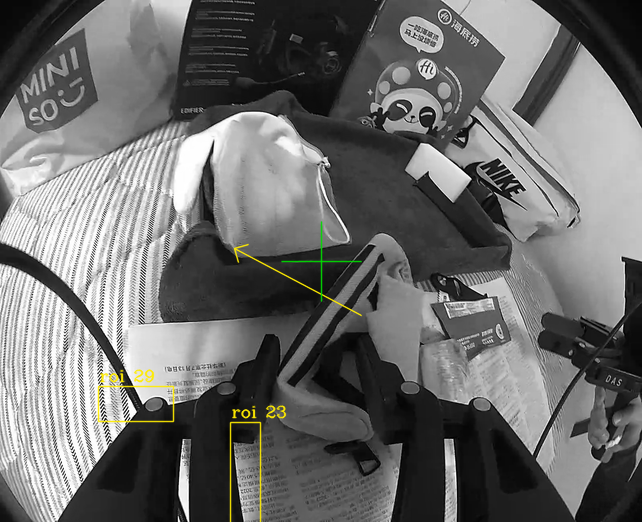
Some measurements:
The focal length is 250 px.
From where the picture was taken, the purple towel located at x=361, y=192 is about 23.7cm away.
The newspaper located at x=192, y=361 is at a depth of 11.5cm.
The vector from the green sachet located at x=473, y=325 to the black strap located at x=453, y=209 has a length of 16.0cm.
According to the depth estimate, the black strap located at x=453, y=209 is 27.3cm from the camera.
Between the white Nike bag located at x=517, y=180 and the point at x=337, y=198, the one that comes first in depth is the point at x=337, y=198.
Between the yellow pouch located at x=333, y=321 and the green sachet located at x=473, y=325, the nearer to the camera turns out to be the yellow pouch.
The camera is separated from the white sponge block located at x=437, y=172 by 27.5cm.
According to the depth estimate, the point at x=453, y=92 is 25.6cm from the camera.
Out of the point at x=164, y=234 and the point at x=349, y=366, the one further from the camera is the point at x=164, y=234.
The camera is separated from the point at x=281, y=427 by 11.2cm.
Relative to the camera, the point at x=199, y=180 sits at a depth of 13.2cm.
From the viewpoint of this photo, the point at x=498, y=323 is 20.9cm away.
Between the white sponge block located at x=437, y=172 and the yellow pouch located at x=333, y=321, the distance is 27.7cm.
